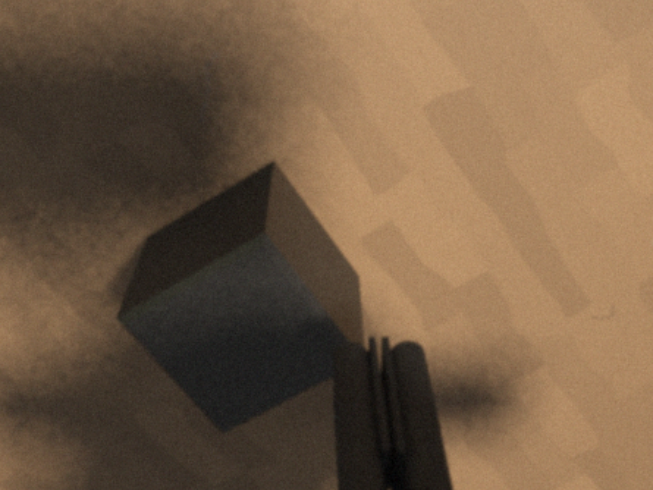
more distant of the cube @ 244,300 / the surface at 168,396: The surface at 168,396
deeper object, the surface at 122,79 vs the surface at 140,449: The surface at 140,449
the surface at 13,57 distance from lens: 0.15 m
